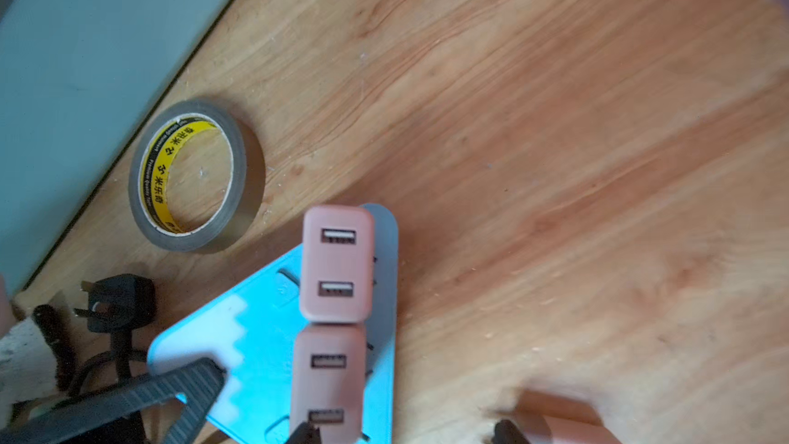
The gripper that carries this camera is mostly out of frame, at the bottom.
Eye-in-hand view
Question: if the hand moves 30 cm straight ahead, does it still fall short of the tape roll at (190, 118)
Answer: no

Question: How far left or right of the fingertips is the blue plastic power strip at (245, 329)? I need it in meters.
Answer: That's 0.077 m to the left.

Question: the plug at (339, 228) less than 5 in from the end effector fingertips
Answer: yes

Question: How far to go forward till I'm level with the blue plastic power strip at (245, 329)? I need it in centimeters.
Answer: About 5.5 cm, forward only.

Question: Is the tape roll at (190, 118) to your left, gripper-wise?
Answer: yes

